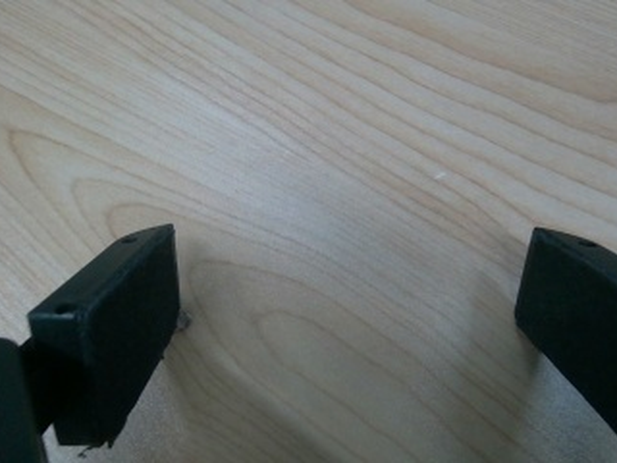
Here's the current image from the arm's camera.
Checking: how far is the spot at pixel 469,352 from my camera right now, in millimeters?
99mm
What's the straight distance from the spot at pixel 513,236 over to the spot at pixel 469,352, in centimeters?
3.4cm
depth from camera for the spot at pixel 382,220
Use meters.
0.114m
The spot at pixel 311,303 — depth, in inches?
4.1in
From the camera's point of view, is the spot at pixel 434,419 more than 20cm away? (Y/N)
N
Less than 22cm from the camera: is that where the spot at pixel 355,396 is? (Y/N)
Y
